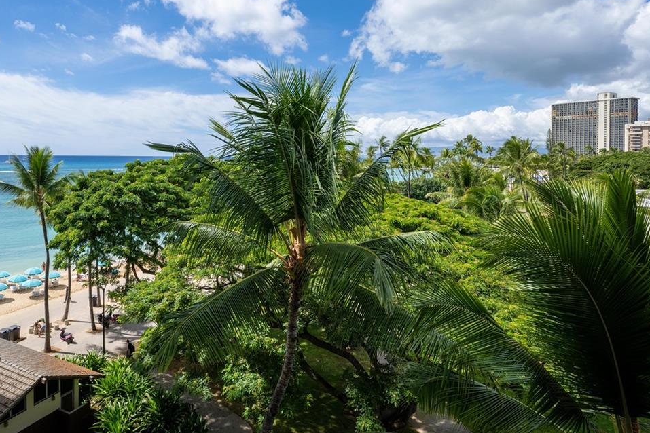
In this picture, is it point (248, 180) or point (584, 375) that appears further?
point (248, 180)

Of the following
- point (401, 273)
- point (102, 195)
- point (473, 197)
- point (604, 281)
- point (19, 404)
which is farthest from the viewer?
point (473, 197)

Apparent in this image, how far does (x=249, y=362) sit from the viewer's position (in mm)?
10832

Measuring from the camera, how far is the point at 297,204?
663 centimetres

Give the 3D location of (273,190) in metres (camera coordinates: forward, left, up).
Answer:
(6.71, 0.83, 0.41)

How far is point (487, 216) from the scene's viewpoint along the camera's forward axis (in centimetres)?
1963

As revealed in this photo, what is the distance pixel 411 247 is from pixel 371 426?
4259 millimetres

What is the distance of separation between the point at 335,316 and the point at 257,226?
335 cm

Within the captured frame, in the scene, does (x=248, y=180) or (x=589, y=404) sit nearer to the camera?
(x=589, y=404)

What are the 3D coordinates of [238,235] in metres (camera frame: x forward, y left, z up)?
(7.27, 1.48, -0.30)

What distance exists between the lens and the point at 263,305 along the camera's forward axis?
7.29m

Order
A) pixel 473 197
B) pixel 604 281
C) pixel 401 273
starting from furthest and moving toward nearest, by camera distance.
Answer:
pixel 473 197 > pixel 401 273 > pixel 604 281

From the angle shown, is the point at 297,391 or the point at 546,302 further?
the point at 297,391

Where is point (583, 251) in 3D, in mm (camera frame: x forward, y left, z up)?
(4829, -2393, -289)

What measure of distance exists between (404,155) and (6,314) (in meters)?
25.7

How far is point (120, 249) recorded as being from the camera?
47.6 feet

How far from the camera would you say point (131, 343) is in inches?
737

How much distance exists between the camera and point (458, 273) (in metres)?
11.3

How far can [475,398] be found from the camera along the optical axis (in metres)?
5.97

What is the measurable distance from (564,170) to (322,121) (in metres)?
56.7

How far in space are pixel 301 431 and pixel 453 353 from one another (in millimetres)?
8440

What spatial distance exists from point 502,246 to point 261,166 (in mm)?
3281

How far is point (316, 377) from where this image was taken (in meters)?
12.5
